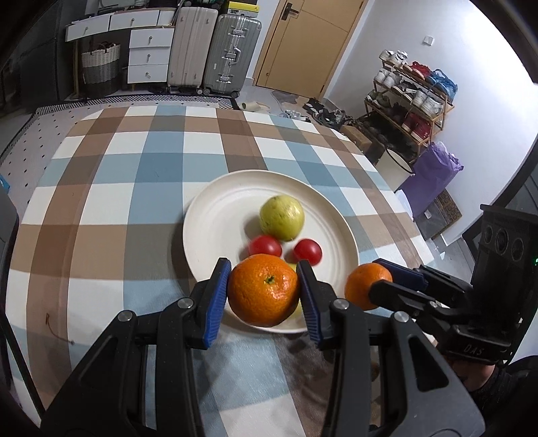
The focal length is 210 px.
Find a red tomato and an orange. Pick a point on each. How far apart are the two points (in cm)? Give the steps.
Red tomato: pixel (307, 249), depth ≈ 20.6 cm
Orange: pixel (262, 284), depth ≈ 9.9 cm
Offset across the image ≈ 4.5 cm
Depth offset = 20.6 - 9.9 = 10.7 cm
Total distance = sqrt(offset across the image^2 + depth offset^2) = sqrt(4.5^2 + 10.7^2) = 11.6 cm
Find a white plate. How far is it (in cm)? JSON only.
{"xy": [221, 223], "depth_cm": 22.1}
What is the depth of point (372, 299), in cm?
12.2
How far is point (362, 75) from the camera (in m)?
1.668
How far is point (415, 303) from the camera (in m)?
0.101
